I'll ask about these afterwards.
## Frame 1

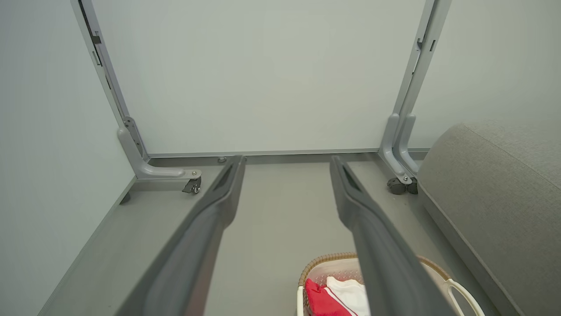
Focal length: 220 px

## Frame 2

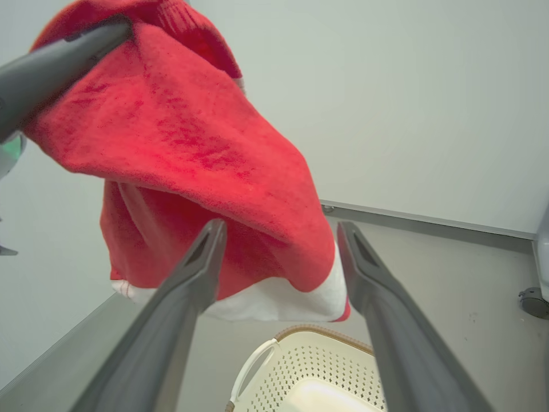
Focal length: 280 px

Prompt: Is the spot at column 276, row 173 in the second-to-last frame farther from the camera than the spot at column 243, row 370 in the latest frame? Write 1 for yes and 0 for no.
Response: 1

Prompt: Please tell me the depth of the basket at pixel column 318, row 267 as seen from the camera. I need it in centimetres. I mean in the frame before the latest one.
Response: Approximately 42.2 cm.

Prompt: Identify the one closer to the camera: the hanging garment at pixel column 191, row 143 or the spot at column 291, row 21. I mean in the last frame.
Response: The hanging garment at pixel column 191, row 143.

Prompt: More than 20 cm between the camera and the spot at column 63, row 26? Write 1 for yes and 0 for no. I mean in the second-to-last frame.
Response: 1

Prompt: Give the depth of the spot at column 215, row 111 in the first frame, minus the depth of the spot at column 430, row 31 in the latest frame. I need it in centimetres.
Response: 17.0 cm.

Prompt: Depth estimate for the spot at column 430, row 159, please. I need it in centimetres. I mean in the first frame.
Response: Approximately 62.5 cm.

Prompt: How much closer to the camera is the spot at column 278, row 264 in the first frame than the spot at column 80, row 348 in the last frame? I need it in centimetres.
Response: 12.5 cm.

